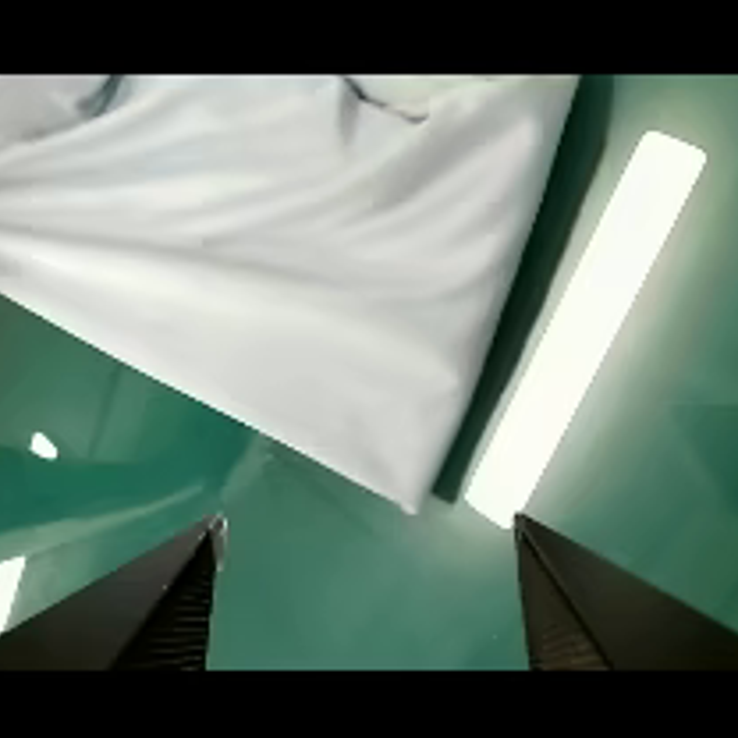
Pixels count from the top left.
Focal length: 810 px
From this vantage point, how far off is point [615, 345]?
approximately 9.5 in
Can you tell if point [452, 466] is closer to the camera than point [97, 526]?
yes
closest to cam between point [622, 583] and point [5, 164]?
point [622, 583]
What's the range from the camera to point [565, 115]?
approximately 9.5 in
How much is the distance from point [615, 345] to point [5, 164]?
approximately 11.9 in
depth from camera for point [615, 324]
approximately 9.4 in
